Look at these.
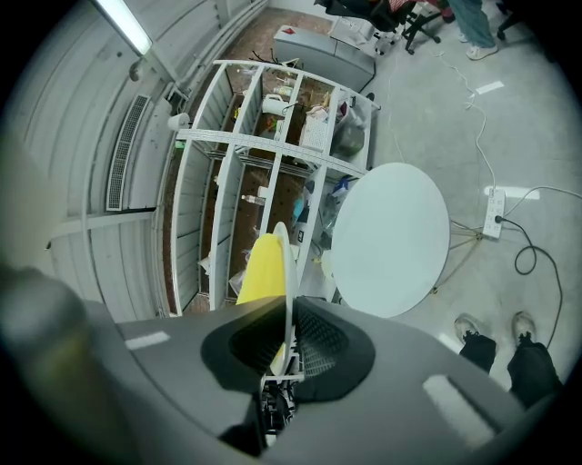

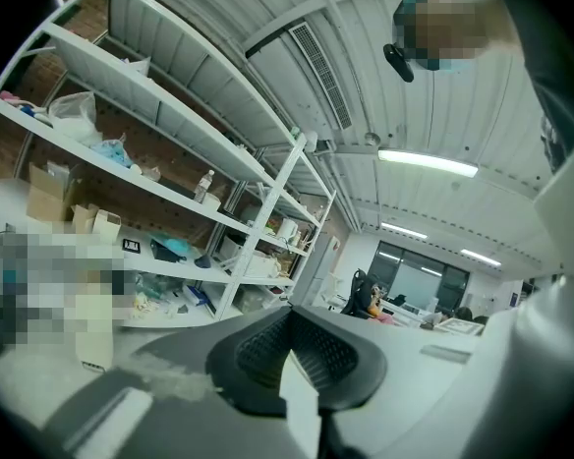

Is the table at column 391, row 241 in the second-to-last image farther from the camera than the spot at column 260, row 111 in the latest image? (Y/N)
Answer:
N
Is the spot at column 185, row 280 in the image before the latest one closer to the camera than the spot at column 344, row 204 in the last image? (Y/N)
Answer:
Y
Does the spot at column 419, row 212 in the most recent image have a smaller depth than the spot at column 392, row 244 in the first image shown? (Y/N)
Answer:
N
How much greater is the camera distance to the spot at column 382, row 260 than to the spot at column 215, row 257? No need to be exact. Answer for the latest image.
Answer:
about 299 cm
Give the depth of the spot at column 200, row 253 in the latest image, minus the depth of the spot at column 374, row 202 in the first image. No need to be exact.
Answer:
86 cm
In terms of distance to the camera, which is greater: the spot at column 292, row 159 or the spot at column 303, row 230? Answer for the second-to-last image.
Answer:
the spot at column 292, row 159
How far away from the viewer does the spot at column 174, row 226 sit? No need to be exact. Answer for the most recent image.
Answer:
about 117 cm
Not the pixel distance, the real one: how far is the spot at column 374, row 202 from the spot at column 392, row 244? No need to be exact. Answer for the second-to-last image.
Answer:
about 15 cm
